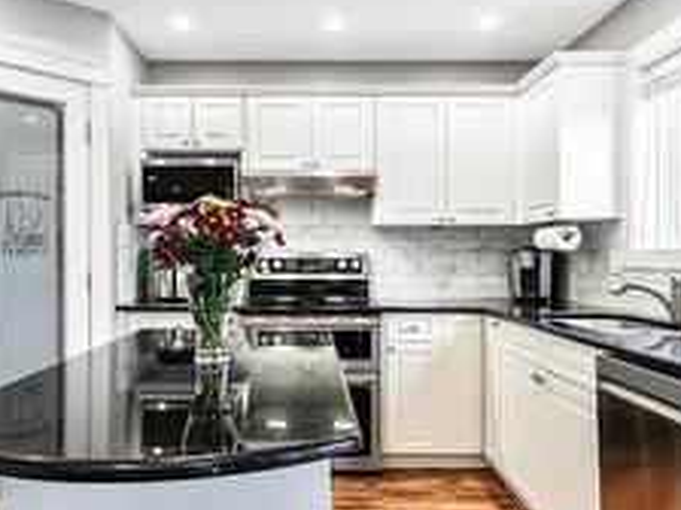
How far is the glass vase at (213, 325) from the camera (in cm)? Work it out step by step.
Endpoints: (221, 274), (217, 367)
Real size ≈ 25.0 cm
Size in the image = √((221 − 217)² + (367 − 274)²) = 93 px
Focal length ≈ 770 px
Distance from the camera = focal length × real size ÷ size in the image = 770 × 25.0 ÷ 93 = 207.0 cm
